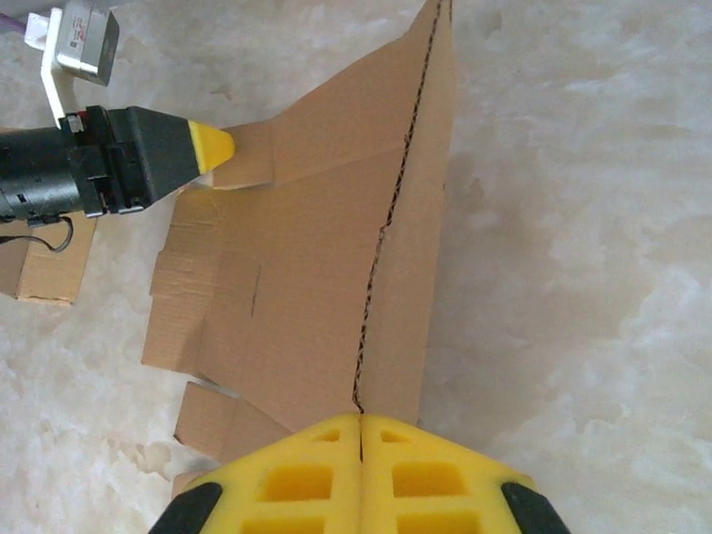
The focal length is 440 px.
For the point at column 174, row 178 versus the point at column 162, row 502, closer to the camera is the point at column 174, row 178.
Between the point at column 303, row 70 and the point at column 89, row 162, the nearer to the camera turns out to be the point at column 89, row 162.
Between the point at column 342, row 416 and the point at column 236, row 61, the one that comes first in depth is the point at column 342, row 416.
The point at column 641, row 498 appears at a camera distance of 21.0cm.
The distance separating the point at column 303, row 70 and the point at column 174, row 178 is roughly 14.0cm.
